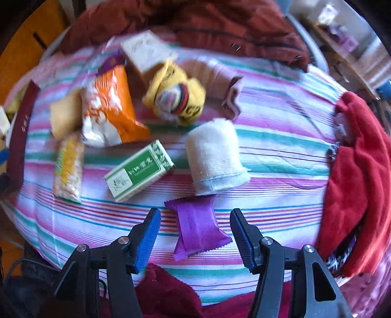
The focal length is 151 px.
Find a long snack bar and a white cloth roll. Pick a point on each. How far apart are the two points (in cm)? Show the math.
Long snack bar: at (68, 166), depth ≈ 15.4 cm
White cloth roll: at (215, 156), depth ≈ 13.4 cm
Gap across the image ≈ 19.1 cm
Depth gap = 15.4 - 13.4 = 2.0 cm
Distance = √(gap across the image² + depth gap²) = √(19.1² + 2.0²) = 19.2 cm
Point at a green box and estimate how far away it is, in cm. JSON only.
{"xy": [139, 171], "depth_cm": 14.6}
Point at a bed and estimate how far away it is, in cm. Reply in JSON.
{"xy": [281, 136], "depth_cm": 17.2}
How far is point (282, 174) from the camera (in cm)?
16.4
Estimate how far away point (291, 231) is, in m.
0.151
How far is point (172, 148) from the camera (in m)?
0.171
